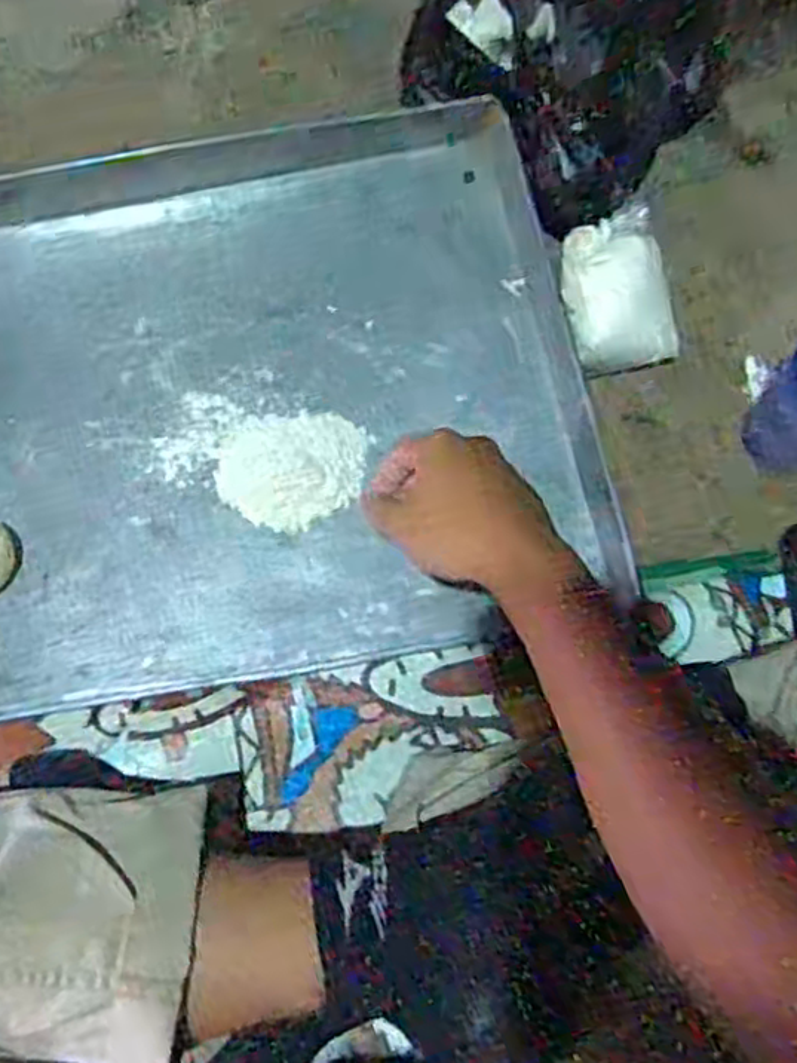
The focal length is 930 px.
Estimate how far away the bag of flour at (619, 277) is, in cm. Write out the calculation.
Endpoints: (599, 222), (635, 370)
True size ≈ 11.2 cm
Size in the image = √((635 − 599)² + (370 − 222)²) = 152 px
Distance from the camera = focal length × true size / size in the image = 930 × 11.2 / 152 = 68.5 cm
